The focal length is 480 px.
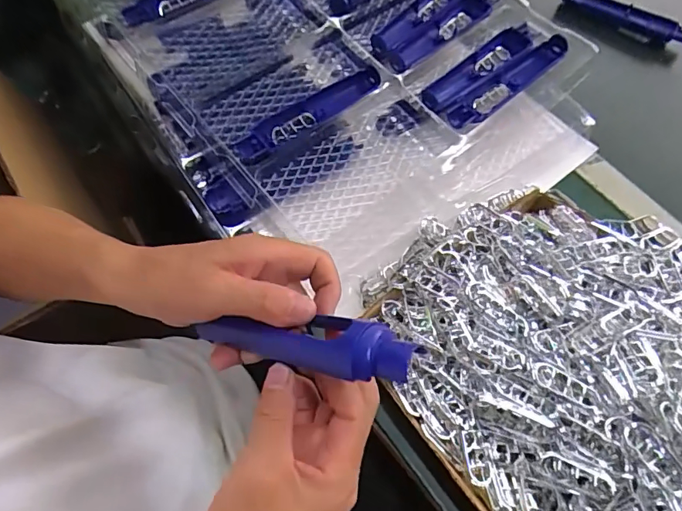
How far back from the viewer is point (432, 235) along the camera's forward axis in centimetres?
46.1

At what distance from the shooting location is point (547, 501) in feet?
1.182

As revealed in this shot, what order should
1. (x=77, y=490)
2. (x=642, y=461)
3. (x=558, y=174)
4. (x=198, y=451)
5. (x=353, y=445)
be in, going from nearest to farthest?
1. (x=353, y=445)
2. (x=77, y=490)
3. (x=642, y=461)
4. (x=198, y=451)
5. (x=558, y=174)

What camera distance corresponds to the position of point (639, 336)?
0.383m

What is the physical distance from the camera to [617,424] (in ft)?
1.177

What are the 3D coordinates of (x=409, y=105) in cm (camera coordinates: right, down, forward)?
(7.8, -17.1, 54.5)

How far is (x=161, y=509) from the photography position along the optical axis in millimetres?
341

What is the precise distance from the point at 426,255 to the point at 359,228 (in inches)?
3.02

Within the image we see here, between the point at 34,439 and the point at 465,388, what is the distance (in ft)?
1.020

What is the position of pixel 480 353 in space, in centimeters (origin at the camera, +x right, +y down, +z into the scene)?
(11.7, 8.2, 39.8)

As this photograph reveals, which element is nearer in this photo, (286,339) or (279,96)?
(286,339)

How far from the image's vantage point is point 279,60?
1.810ft

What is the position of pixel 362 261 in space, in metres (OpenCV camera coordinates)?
(0.022, 0.006, 0.477)

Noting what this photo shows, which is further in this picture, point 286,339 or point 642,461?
point 642,461

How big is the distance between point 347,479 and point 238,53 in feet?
1.523

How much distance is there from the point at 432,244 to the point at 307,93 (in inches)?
8.75

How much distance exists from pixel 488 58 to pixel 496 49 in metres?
0.014

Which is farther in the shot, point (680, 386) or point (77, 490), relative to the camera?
point (680, 386)

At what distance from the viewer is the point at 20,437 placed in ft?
1.046

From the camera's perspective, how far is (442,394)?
15.54 inches

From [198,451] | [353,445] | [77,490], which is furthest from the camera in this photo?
[198,451]

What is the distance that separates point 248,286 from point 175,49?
1.236 ft

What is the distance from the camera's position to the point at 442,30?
57.2 centimetres
